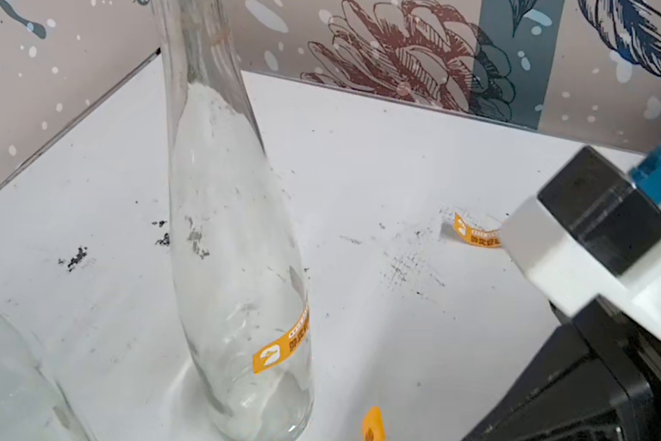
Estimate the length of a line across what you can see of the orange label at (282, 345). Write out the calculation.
Real size ≈ 4.1 cm
Opposite edges: (254, 373), (308, 320)
Apparent size = √((308 - 254)² + (373 - 320)²) = 76 px
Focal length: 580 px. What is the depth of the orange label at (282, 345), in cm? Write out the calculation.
Depth = focal length × real size / apparent size = 580 × 4.1 / 76 = 31.3 cm
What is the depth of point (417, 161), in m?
0.61
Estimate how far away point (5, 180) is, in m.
0.65
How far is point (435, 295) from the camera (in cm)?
48.9
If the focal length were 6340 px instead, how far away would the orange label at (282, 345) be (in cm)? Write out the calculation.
Depth = focal length × real size / apparent size = 6340 × 4.1 / 76 = 342.0 cm
